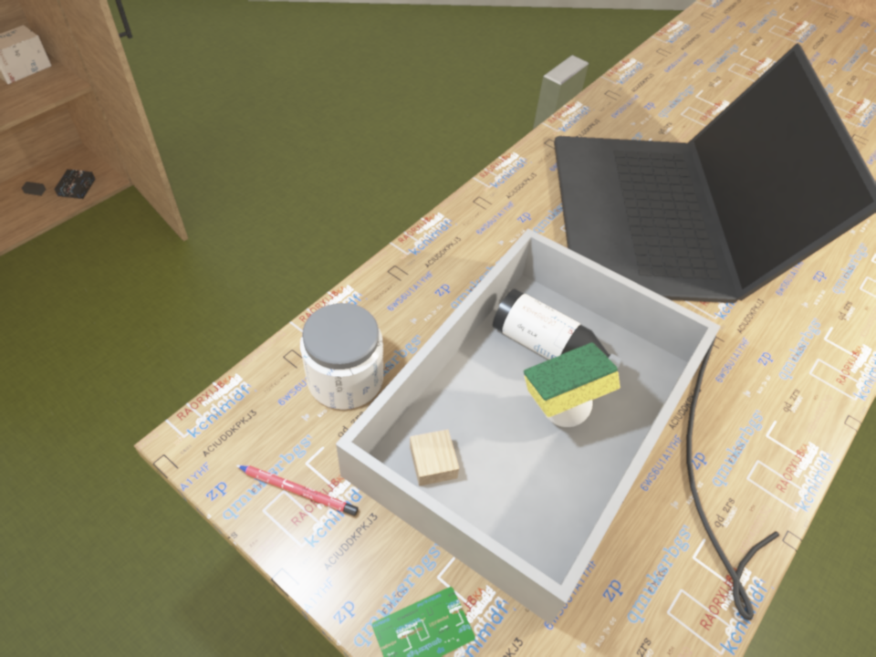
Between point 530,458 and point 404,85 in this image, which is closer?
point 530,458

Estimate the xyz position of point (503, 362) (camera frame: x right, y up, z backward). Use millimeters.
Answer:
(80, -42, -831)

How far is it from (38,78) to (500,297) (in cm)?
148.0

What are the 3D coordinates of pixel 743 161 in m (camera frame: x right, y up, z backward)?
(0.438, 0.239, -0.976)

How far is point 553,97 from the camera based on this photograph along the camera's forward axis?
2060 mm

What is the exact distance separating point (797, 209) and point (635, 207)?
8.51 inches

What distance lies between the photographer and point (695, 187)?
103.3cm

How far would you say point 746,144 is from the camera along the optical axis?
0.981 meters

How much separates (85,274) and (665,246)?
4.801 ft

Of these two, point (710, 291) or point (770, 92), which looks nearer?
point (710, 291)

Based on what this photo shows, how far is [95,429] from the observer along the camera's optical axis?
1489 millimetres

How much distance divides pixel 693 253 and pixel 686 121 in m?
0.327

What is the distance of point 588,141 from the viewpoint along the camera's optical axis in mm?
1086

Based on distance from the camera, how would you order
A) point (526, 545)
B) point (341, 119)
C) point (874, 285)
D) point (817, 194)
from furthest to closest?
point (341, 119) → point (874, 285) → point (817, 194) → point (526, 545)

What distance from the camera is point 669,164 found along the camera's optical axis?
106.1 centimetres

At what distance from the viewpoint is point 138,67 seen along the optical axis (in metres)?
2.303

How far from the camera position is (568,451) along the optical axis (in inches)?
30.05
